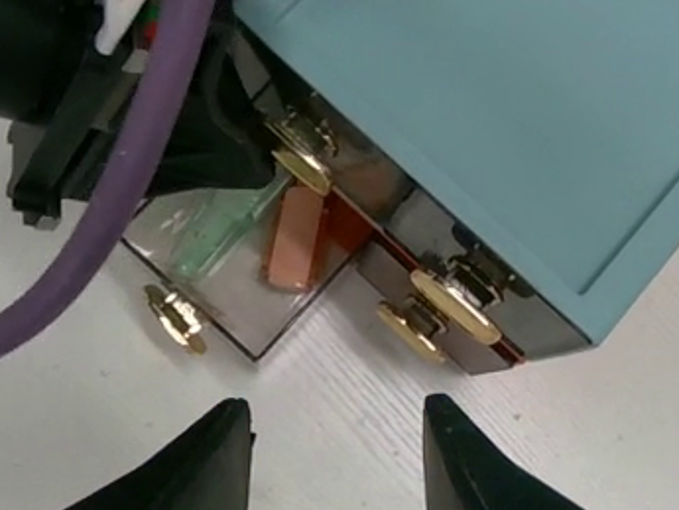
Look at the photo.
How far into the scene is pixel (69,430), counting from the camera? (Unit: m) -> 0.365 metres or so.
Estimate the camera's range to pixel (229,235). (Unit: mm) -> It's about 375 millimetres away.
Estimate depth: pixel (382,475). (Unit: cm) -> 37.5 centimetres or so.
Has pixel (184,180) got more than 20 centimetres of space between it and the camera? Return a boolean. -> True
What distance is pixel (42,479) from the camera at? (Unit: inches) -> 14.1 inches or so.
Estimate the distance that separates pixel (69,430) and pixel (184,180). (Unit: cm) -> Estimated: 15.0 centimetres.
